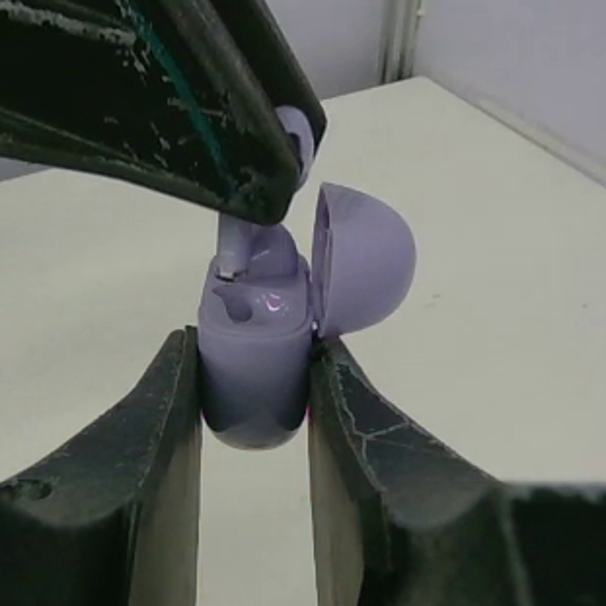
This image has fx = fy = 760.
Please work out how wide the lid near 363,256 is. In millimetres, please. about 18 mm
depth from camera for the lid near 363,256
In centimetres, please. about 12.7 cm
